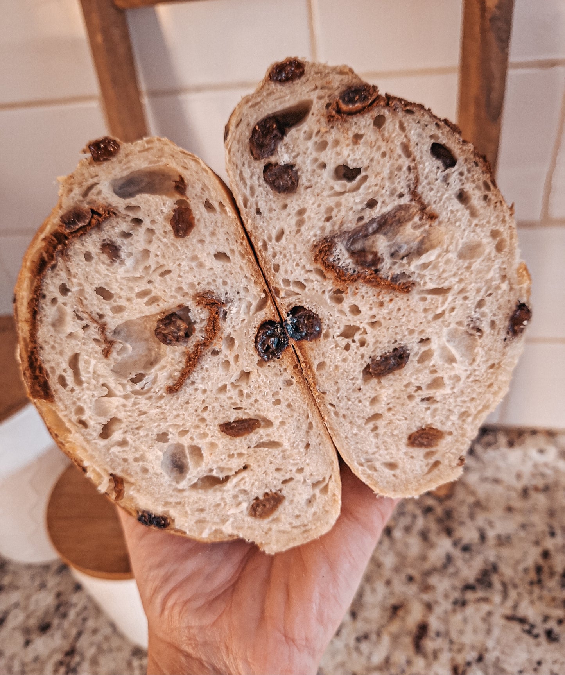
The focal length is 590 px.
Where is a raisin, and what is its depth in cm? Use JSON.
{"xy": [387, 362], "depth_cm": 21.5}
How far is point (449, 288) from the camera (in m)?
0.21
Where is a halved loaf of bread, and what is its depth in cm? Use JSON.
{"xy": [381, 268], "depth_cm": 20.3}
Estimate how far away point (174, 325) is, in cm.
20.5
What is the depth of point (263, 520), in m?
0.24
